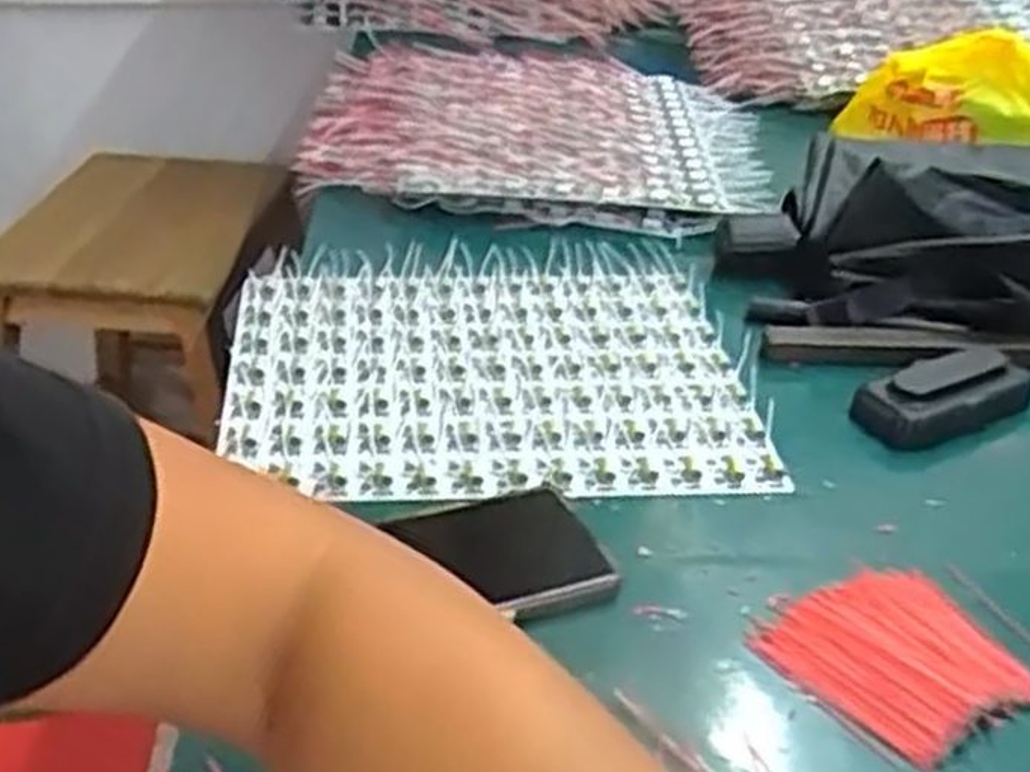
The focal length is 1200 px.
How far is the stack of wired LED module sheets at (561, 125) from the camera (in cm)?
101.2
